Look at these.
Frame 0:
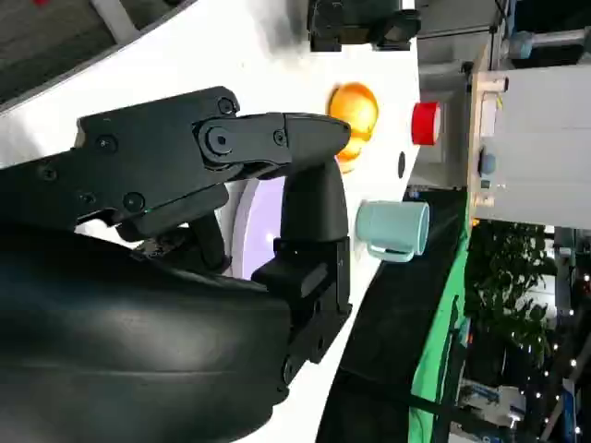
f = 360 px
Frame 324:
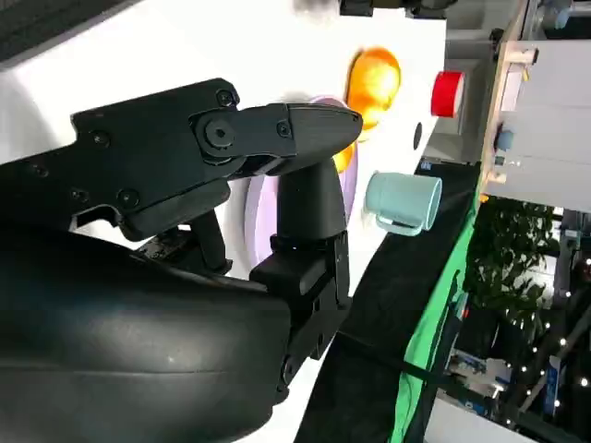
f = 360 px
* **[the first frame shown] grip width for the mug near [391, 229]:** 11.4 cm
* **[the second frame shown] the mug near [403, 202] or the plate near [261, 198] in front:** the plate
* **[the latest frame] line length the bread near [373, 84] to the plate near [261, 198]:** 21.3 cm
